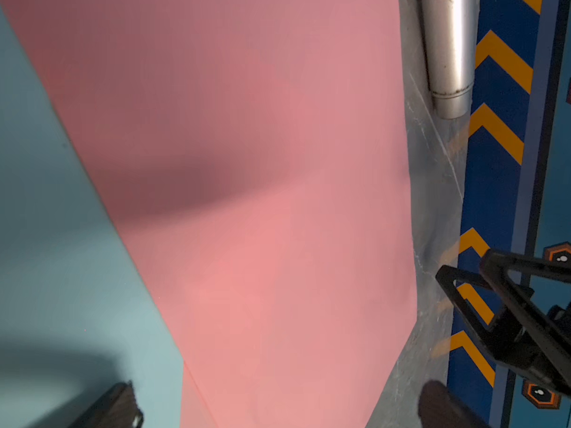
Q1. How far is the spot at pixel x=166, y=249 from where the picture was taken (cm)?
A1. Roughly 10 cm.

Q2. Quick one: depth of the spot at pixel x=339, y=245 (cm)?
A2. Roughly 19 cm.

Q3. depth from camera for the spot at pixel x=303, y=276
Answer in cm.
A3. Roughly 16 cm.

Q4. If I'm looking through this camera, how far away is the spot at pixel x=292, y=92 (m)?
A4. Roughly 0.14 m.

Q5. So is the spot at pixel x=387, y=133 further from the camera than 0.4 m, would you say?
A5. No.

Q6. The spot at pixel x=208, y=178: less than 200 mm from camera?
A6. Yes.

